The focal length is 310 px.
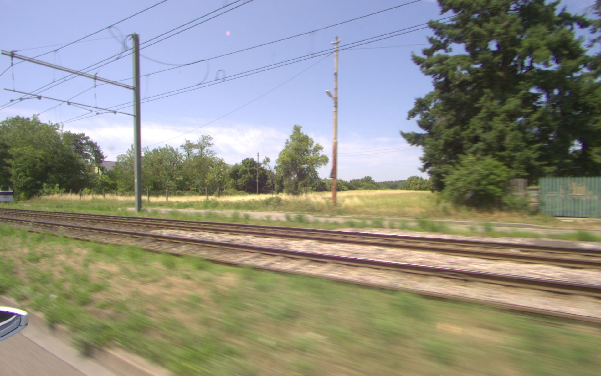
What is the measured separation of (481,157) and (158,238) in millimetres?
18247

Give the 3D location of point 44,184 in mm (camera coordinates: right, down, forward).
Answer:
(-40243, -1420, 48206)

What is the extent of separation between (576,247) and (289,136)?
129 ft

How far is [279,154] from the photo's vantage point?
4538cm

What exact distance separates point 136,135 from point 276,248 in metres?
16.0

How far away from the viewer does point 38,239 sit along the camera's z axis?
743 centimetres

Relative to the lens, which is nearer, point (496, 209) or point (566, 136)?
point (496, 209)

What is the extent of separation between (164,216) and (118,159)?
4917 cm

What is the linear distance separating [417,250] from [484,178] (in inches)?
408

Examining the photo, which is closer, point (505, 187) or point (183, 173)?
point (505, 187)

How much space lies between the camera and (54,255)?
568cm

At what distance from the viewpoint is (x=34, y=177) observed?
4675cm

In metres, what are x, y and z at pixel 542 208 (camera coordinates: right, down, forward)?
(11.73, 0.70, 14.94)

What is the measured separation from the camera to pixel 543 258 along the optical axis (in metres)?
6.20

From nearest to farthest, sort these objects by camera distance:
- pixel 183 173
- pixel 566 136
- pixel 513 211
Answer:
pixel 513 211 → pixel 566 136 → pixel 183 173

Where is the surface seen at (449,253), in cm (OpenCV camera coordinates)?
(341, 132, 707)

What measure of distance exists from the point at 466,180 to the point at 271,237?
1153 cm

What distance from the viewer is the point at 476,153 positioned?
18395 millimetres

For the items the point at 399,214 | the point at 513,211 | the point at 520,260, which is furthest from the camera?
the point at 399,214

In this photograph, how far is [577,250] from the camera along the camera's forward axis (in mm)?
7078

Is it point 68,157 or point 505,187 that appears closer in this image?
point 505,187

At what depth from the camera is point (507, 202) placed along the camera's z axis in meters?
15.0

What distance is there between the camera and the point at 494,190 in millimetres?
15297
